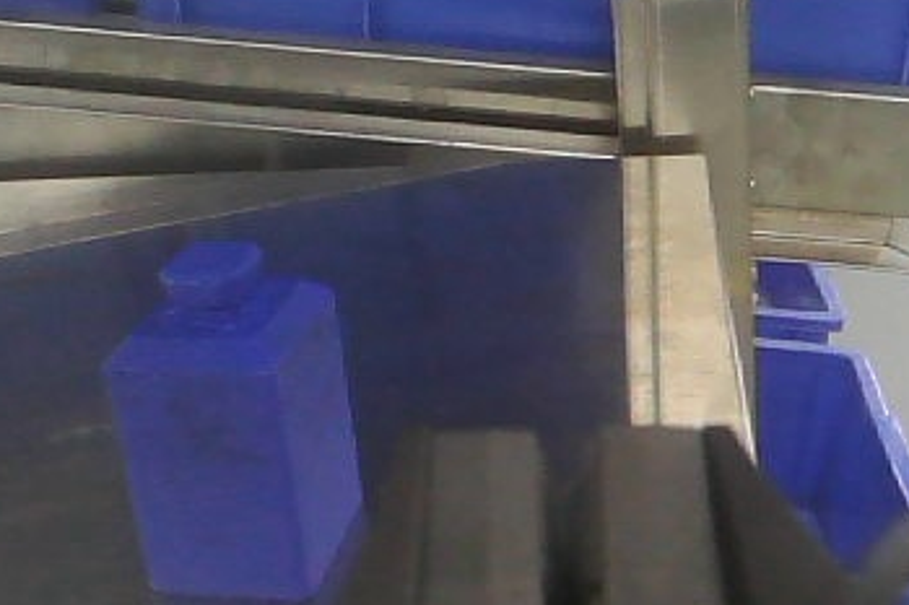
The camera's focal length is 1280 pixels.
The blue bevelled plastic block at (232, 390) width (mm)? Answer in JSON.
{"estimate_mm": 56}
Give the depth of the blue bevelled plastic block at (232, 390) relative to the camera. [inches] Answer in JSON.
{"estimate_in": 12.1}
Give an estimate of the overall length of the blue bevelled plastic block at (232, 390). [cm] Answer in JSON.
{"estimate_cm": 9.3}
